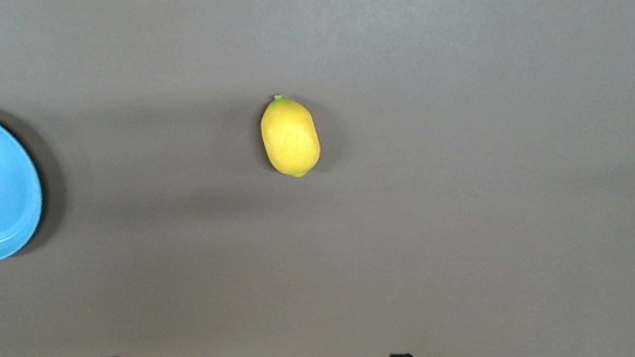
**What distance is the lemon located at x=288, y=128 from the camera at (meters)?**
Roughly 0.477 m.

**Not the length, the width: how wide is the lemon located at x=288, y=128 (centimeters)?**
5.8 cm wide.

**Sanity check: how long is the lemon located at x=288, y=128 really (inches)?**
About 3.6 in, I think.

